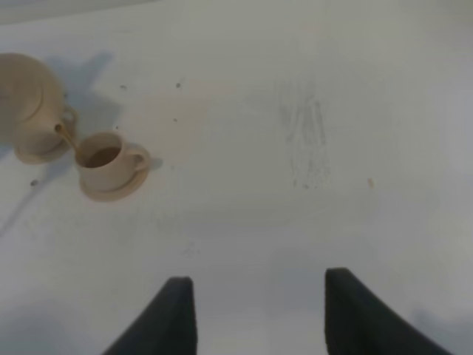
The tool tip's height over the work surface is 23.2 centimetres.
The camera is 34.4 centimetres above the work surface.
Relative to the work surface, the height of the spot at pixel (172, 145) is 0.0 centimetres.
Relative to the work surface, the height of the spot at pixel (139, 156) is 2.0 centimetres.
